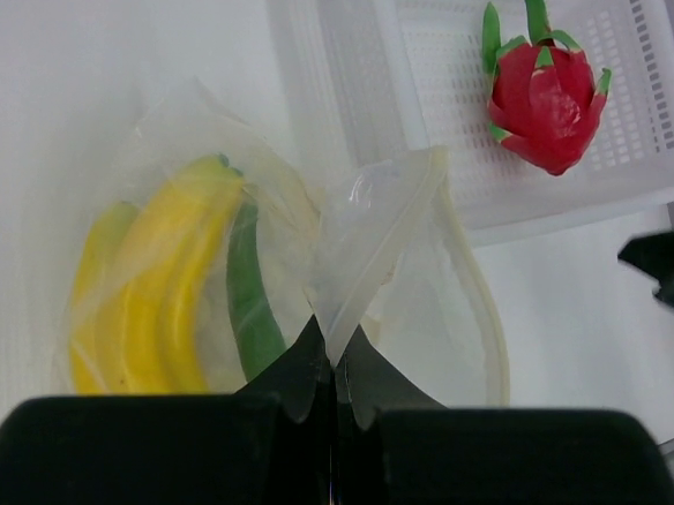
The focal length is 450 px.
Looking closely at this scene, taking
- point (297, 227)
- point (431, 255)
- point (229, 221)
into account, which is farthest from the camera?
point (431, 255)

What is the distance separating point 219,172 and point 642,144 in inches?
17.29

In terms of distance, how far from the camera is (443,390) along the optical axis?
41.0cm

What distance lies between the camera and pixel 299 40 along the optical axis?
1.291ft

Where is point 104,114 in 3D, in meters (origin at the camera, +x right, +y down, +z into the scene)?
(-0.165, -0.098, 0.316)

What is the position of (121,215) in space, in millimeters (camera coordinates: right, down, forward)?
(-148, -26, 308)

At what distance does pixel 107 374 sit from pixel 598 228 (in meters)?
0.525

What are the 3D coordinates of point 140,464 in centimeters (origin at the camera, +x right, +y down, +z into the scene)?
(-1.4, 1.5, 3.1)

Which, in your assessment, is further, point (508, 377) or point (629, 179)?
point (629, 179)

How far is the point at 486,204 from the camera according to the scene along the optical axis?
45.4 cm

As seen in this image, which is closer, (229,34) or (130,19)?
(130,19)

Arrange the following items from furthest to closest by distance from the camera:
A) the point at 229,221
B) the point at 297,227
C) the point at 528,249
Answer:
the point at 528,249, the point at 297,227, the point at 229,221

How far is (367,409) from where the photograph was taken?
7.2 centimetres

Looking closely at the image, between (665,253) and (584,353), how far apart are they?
0.320 meters

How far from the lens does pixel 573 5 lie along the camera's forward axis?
0.503m

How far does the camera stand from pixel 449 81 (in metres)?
0.455

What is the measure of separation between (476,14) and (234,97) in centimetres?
27.8

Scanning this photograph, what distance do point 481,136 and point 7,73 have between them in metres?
0.402

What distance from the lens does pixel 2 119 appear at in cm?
29.0

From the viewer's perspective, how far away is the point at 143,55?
33.5cm

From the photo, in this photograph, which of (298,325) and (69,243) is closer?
(69,243)

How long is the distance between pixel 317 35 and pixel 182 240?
22.6 centimetres

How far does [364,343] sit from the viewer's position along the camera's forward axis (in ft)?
0.366
